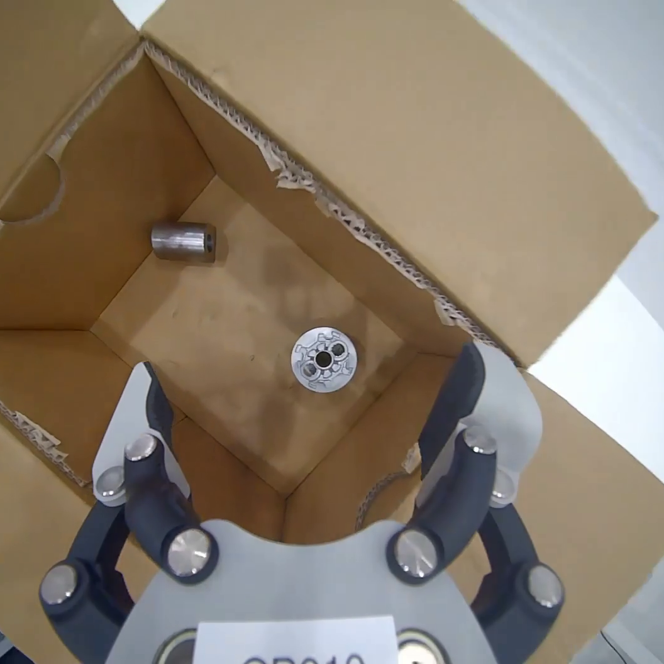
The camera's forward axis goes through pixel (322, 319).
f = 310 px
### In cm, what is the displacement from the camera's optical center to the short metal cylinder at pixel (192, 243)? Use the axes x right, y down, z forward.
(-12.3, -8.8, 29.0)

